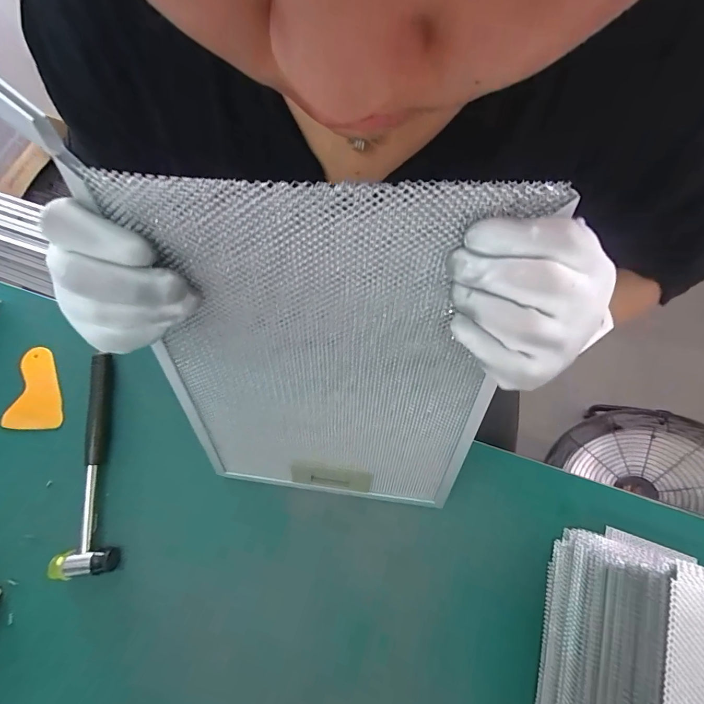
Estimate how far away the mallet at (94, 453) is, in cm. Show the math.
Edge pixels: (111, 355), (64, 580)
Real size ~ 26.6 cm
Apparent size = sqrt((111 - 64)**2 + (580 - 355)**2) = 230 px
Focal length ~ 360 px
Depth = focal length * real size / apparent size = 360 * 26.6 / 230 = 41.6 cm
